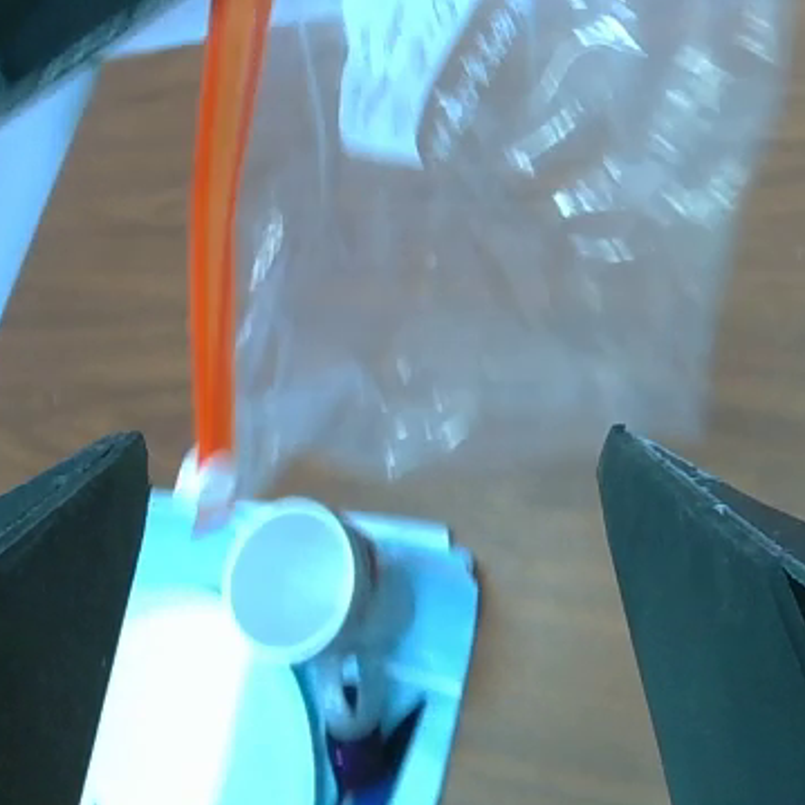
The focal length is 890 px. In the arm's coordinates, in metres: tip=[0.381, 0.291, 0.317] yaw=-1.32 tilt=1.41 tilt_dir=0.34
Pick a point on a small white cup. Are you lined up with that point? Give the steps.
Small white cup: pixel (303, 572)
Going straight down, the gripper lands at: (710, 683)
Offset right in the picture ≈ -0.154 m
Offset up in the picture ≈ 0.048 m
Picture right, in the arm's axes = (cos(yaw), sin(yaw)) = (cos(-1.32), sin(-1.32)) = (0.248, -0.969)
Picture up, in the arm's axes = (-sin(yaw), cos(yaw)) = (0.969, 0.248)
Move = offset right * picture right + offset up * picture up = -0.154 * (0.248, -0.969) + 0.048 * (0.969, 0.248) = (0.008, 0.161) m
Target = tip + move = (0.381, 0.291) + (0.008, 0.161) = (0.389, 0.452) m
Length of the move = sqrt(0.008^2 + 0.161^2) = 0.161 m
Lined up (within 0.02 m)? 0.161 >= 0.02, so no
